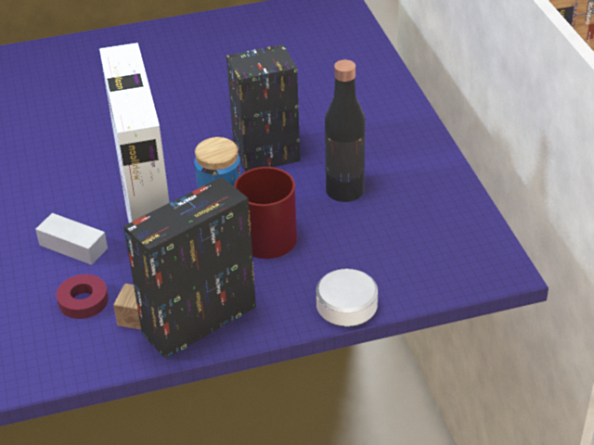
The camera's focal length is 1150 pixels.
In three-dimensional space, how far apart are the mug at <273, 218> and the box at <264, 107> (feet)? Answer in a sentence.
The straight-line distance between the mug at <273, 218> and the box at <264, 107> is 0.7 feet.
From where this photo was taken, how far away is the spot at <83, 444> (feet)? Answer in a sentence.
From the viewpoint of this photo, the spot at <83, 444> is 8.6 feet away.
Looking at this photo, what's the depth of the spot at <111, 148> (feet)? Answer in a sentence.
From the viewpoint of this photo, the spot at <111, 148> is 6.2 feet away.
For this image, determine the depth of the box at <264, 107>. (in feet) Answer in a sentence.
The box at <264, 107> is at a depth of 5.8 feet.
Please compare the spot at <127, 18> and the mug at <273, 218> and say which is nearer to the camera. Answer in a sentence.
Between the spot at <127, 18> and the mug at <273, 218>, the one closer to the camera is the mug at <273, 218>.
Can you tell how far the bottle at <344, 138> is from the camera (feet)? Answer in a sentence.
The bottle at <344, 138> sits 5.5 feet from the camera.
